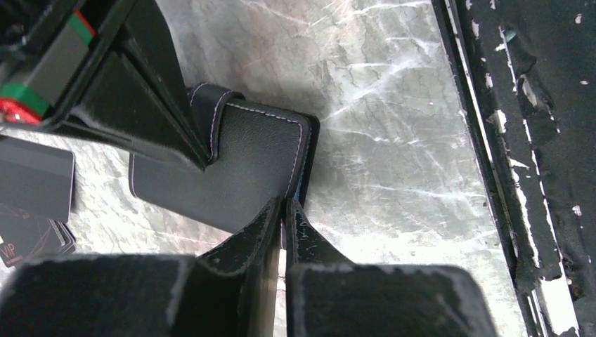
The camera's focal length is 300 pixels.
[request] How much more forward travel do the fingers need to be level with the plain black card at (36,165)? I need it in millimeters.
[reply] approx. 63 millimeters
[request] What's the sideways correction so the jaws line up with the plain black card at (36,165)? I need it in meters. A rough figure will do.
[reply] left 0.19 meters
